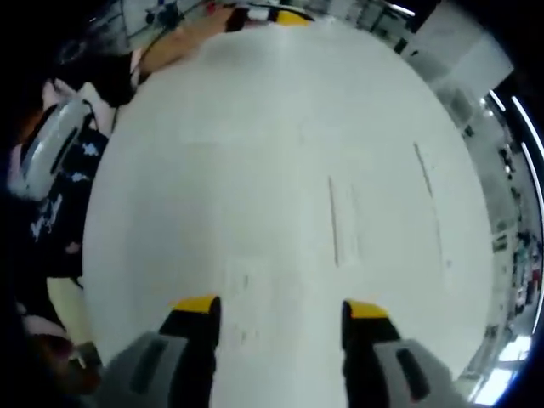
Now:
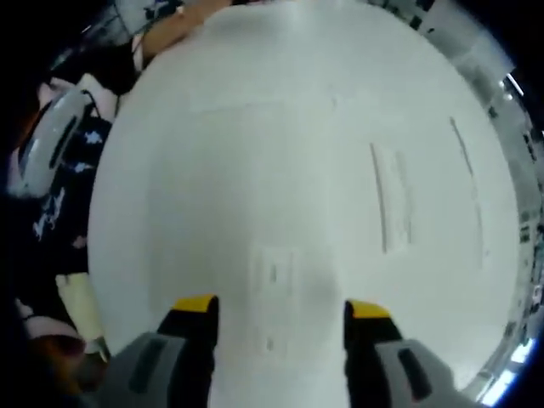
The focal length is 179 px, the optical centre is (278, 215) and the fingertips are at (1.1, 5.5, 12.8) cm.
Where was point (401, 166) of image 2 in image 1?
[354, 196]
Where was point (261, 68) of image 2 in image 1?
[243, 101]
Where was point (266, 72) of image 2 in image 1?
[247, 106]
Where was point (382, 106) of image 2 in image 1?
[345, 140]
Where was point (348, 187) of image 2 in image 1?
[306, 213]
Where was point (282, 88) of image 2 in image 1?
[259, 124]
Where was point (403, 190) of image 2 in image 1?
[355, 214]
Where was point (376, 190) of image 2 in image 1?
[330, 215]
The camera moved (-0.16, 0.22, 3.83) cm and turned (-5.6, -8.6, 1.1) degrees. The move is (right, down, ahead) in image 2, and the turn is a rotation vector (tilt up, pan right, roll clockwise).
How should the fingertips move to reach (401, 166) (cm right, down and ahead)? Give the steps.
Same point in image 1: (354, 196)
Lens distortion: too large to triangulate
Depth by eye ≈ 14.4 cm
Right of the camera ≈ 12.4 cm
Down from the camera ≈ -5.0 cm
Offset = (right, down, depth) - fingertips = (12.4, -5.0, 14.4) - (1.1, 5.5, 12.8) = (11.3, -10.5, 1.6) cm
Would the fingertips close on that exact spot? no
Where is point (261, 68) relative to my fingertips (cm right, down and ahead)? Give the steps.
Same point in image 1: (243, 101)
Lens distortion: too large to triangulate
Depth by eye ≈ 15.5 cm
Right of the camera ≈ -2.0 cm
Down from the camera ≈ -17.2 cm
Offset = (right, down, depth) - fingertips = (-2.0, -17.2, 15.5) - (1.1, 5.5, 12.8) = (-3.1, -22.7, 2.7) cm
Would the fingertips close on that exact spot? no
